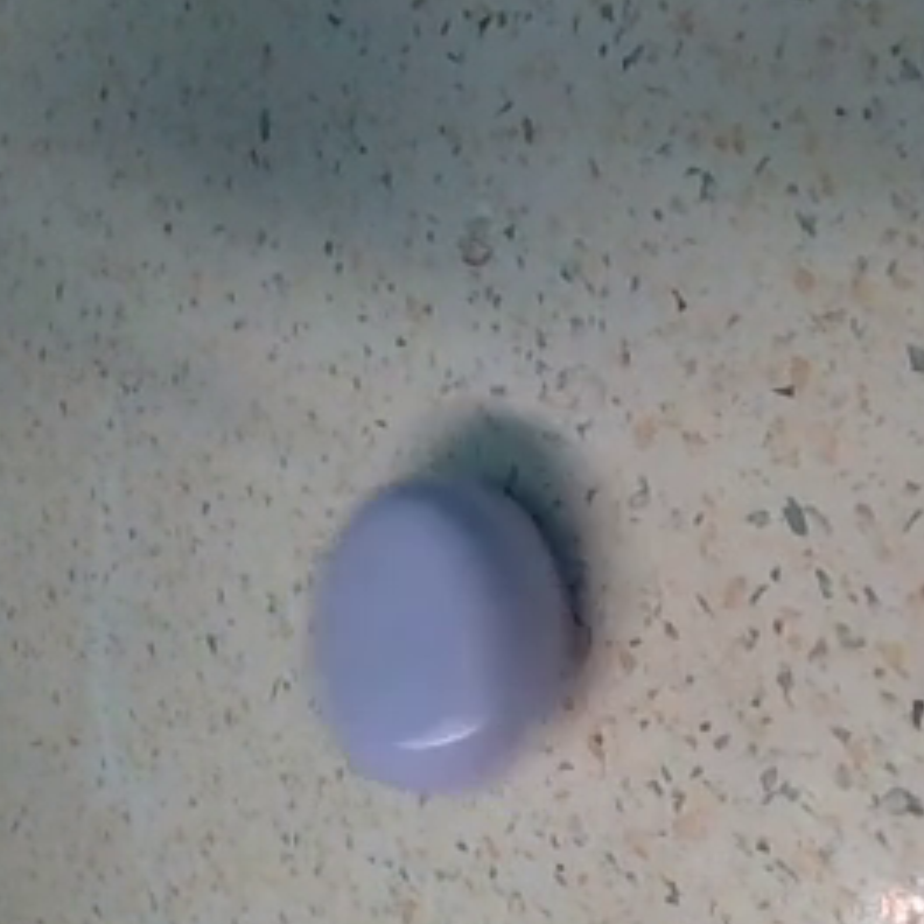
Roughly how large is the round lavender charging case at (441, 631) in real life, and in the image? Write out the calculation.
True size ≈ 4.7 cm
Endpoints: (422, 480), (461, 789)
Size in pixels = √((461 - 422)² + (789 - 480)²) = 311 px
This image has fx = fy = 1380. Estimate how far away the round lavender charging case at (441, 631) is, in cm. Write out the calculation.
Distance from the camera = focal length × true size / size in pixels = 1380 × 4.7 / 311 = 20.9 cm
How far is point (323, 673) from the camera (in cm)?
22.5
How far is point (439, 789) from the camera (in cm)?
21.2
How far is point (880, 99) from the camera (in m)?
0.160
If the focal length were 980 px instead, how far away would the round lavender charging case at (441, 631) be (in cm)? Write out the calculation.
Distance from the camera = focal length × true size / size in pixels = 980 × 4.7 / 311 = 14.8 cm
